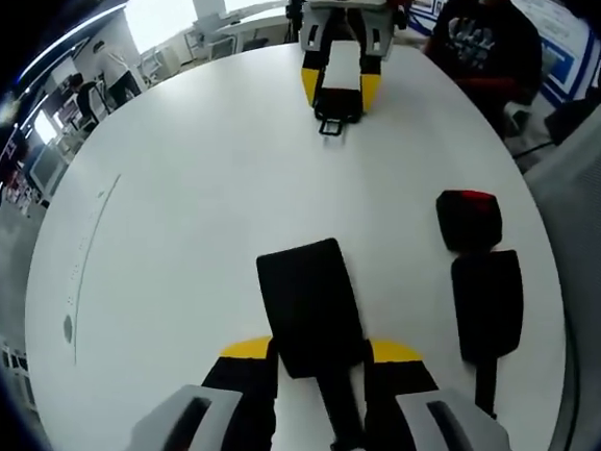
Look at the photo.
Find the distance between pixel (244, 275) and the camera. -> Looks like 0.155 m.
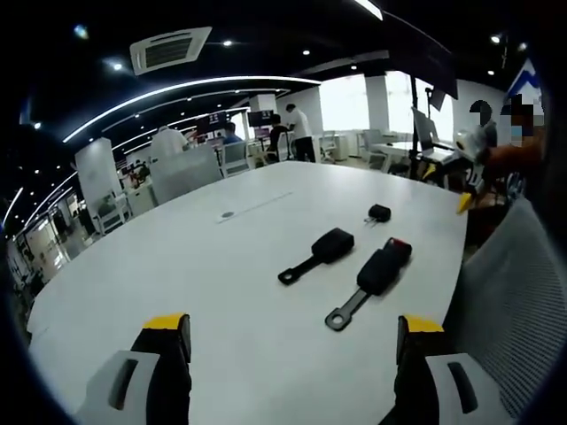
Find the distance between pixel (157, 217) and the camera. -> Looks like 0.669 m.
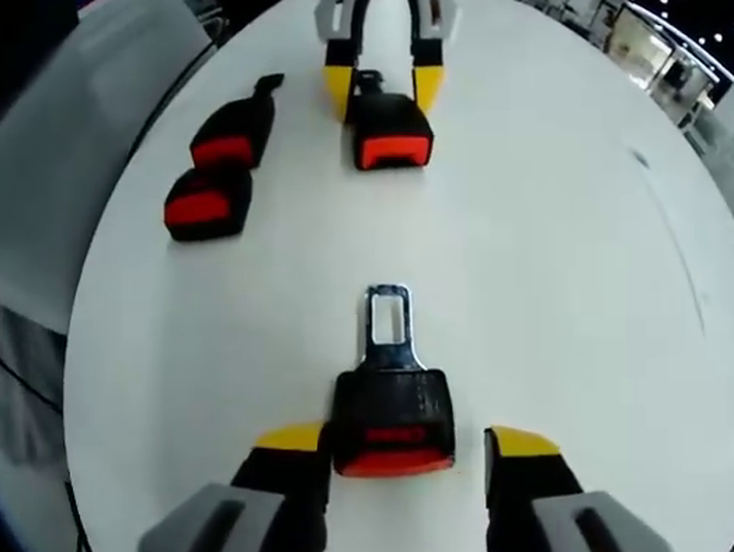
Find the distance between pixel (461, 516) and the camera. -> Looks like 0.105 m.
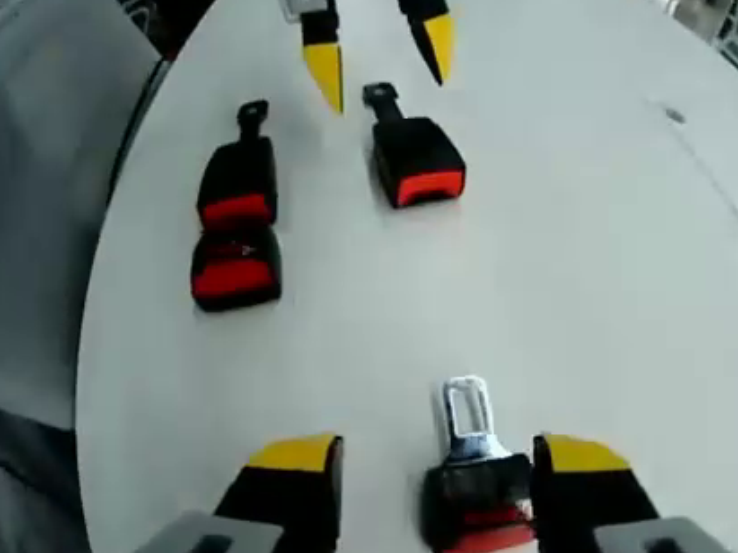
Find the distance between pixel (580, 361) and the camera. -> Looks like 0.185 m.
